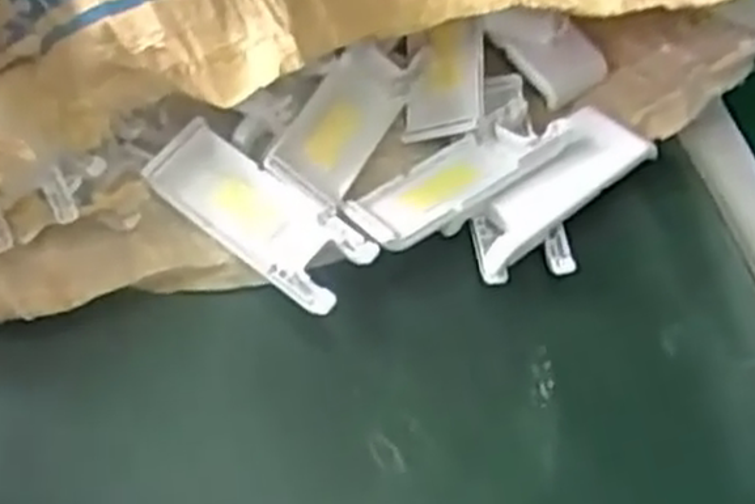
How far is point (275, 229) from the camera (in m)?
0.408
